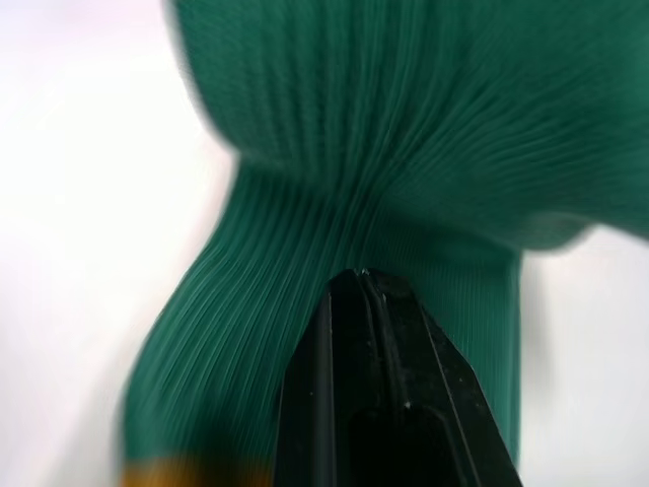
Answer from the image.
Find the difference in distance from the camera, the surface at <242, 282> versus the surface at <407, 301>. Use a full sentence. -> The range offset of the surface at <242, 282> beyond the surface at <407, 301> is 27 mm.
